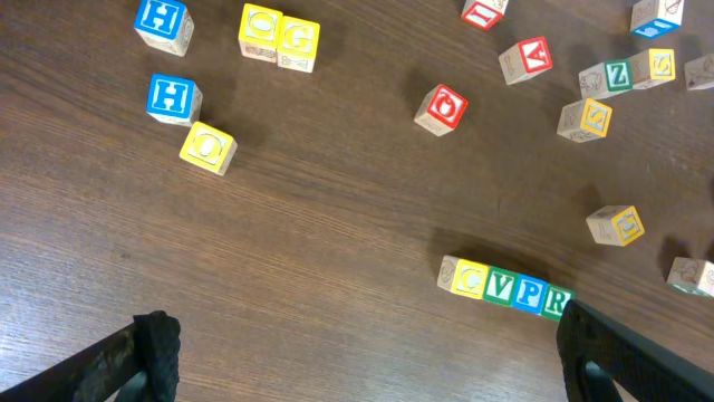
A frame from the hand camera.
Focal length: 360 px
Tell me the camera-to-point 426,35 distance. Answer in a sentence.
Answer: Point 426,35 is at a depth of 350 millimetres.
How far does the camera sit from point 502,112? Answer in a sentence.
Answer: The estimated depth of point 502,112 from the camera is 364 millimetres.
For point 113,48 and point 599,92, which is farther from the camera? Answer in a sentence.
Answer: In this photo, of point 113,48 and point 599,92, the more distant one is point 599,92.
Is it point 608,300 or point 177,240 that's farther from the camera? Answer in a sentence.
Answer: In terms of distance to the camera, between point 608,300 and point 177,240 the larger belongs to point 608,300.
